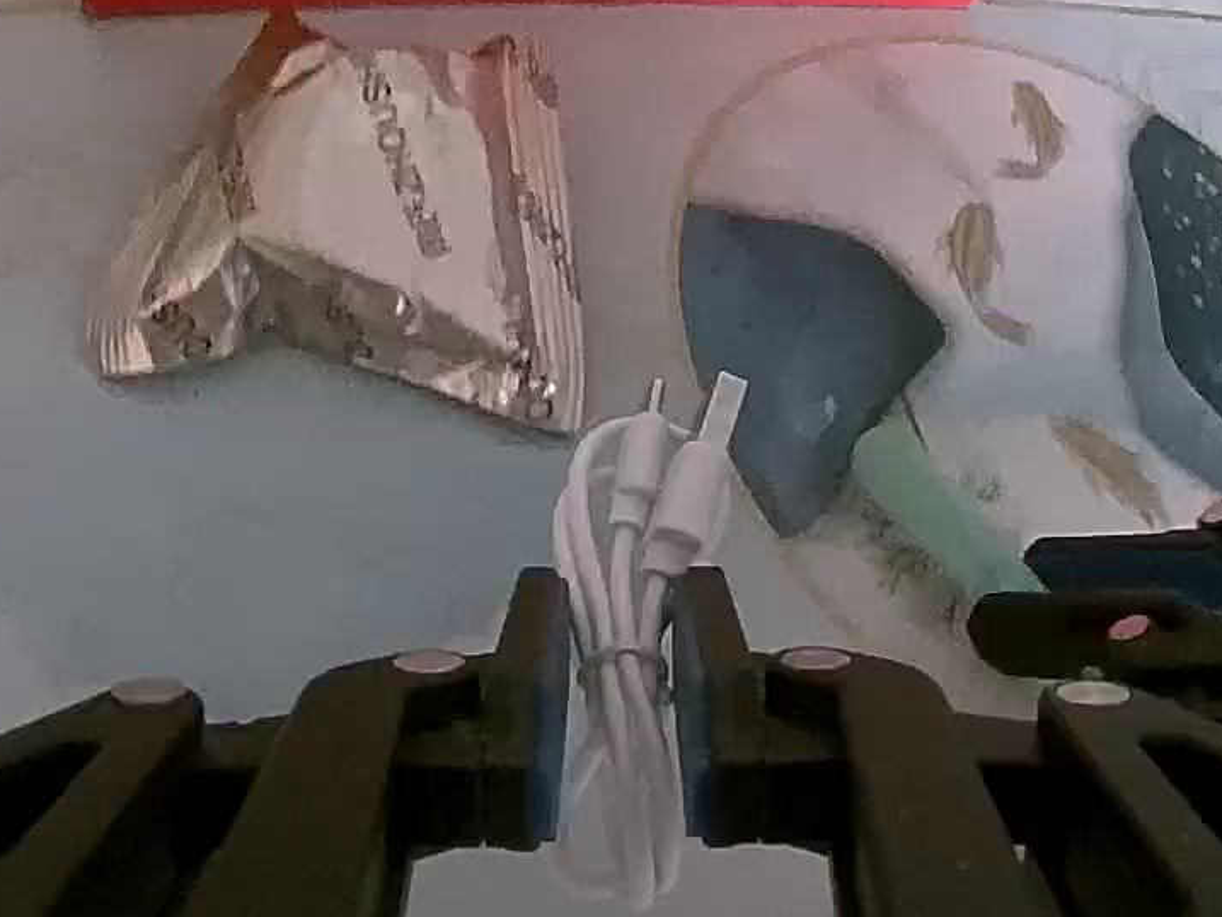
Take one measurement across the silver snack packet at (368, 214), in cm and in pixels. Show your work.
True span ≈ 9.0 cm
Endpoints: (159, 188), (568, 239)
Span in pixels = √((568 − 159)² + (239 − 188)²) = 412 px
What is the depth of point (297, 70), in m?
0.257
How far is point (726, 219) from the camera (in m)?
0.319
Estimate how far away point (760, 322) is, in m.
0.300
